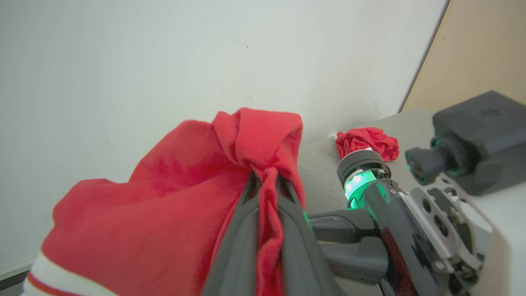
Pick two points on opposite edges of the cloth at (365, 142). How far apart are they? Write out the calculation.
Physical size ≈ 16.7 cm
Endpoints: (335, 141), (398, 145)
Size in pixels = √((398 - 335)² + (145 - 141)²) = 63 px
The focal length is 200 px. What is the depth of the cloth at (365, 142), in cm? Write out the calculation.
Distance = focal length · physical size / size in pixels = 200 · 16.7 / 63 = 53.0 cm
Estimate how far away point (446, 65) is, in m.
1.125
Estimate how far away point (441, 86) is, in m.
1.182
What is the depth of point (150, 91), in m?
0.518
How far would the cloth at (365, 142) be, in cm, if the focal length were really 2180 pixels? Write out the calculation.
Distance = focal length · physical size / size in pixels = 2180 · 16.7 / 63 = 577.9 cm
